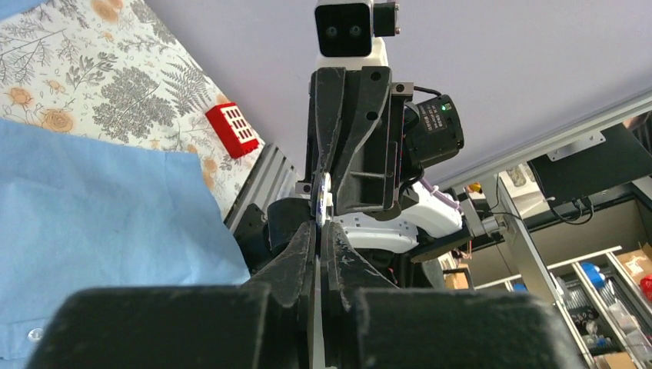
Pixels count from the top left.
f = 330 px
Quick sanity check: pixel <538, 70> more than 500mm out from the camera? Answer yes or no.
yes
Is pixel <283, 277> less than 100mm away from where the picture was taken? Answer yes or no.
yes
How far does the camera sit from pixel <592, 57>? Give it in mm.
approx. 596mm
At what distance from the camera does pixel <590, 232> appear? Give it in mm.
approx. 3709mm
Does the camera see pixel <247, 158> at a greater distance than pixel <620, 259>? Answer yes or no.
no
